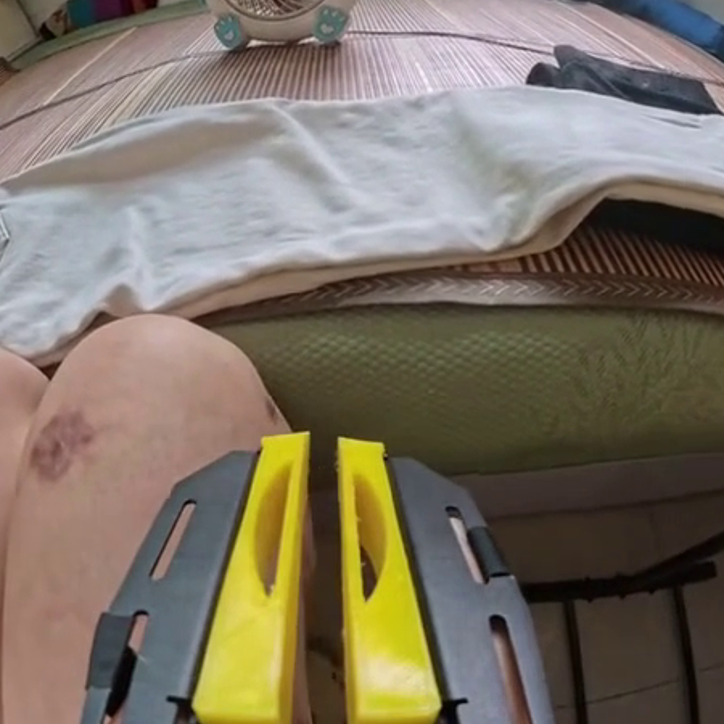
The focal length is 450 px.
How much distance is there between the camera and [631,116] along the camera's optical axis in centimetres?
45.4

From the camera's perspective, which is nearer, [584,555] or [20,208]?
[20,208]

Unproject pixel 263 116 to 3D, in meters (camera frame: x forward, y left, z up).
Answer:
(0.497, 0.110, 0.293)

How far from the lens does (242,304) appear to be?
0.38 metres

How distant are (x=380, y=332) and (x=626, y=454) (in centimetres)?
26.3

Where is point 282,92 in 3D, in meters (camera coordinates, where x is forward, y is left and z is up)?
(0.640, 0.113, 0.419)

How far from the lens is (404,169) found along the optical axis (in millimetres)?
444

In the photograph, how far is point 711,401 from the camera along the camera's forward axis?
35.8 cm

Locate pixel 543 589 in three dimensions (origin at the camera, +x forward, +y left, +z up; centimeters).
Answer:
(71.6, -33.9, -39.6)

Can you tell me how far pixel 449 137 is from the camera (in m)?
0.46

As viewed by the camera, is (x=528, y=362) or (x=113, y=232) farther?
(x=113, y=232)

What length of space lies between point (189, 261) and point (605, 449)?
42.1 cm

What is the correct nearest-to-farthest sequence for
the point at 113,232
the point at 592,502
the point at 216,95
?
the point at 113,232
the point at 216,95
the point at 592,502

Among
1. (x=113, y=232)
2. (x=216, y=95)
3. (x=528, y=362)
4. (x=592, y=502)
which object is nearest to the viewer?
(x=528, y=362)

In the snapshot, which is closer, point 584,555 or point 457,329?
point 457,329

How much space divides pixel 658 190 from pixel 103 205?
1.836 feet

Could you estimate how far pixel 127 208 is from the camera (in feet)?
1.50

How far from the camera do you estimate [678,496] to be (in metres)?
0.81

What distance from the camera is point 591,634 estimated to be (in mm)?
666

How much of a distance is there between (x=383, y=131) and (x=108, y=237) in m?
0.32

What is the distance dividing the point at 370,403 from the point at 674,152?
409mm

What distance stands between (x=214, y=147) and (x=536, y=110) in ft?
1.18

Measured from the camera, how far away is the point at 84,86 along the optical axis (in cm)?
87.2
